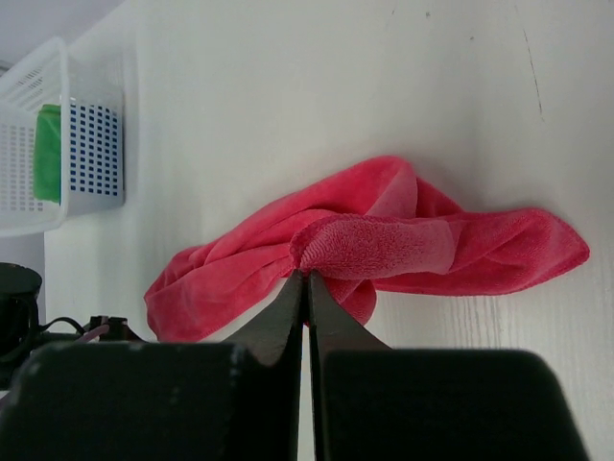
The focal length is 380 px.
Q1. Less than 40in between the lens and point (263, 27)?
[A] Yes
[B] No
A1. A

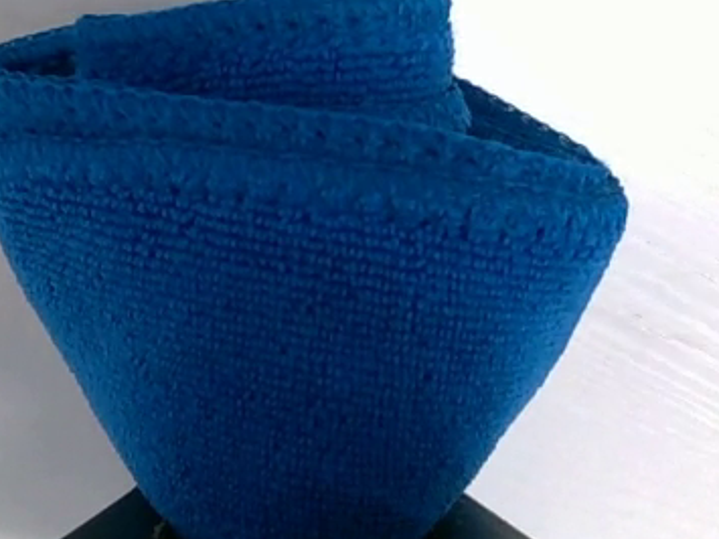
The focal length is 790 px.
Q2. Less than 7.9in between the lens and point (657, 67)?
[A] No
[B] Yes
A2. B

